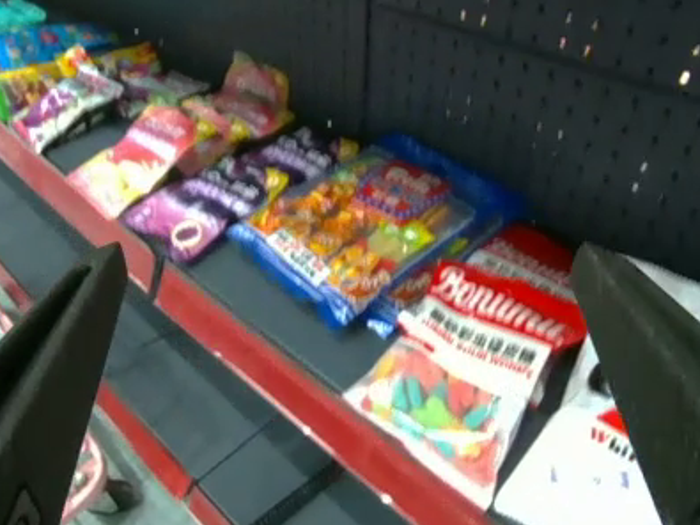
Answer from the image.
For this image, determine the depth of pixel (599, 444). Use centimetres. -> 38.8 centimetres, roughly.
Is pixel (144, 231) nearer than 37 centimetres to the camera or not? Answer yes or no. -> no
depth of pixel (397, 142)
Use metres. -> I'd say 0.645 metres.
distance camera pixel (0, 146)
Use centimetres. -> 74.6 centimetres from the camera.
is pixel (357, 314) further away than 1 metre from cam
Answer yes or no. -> no
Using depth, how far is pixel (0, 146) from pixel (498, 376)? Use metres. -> 0.698 metres or so.
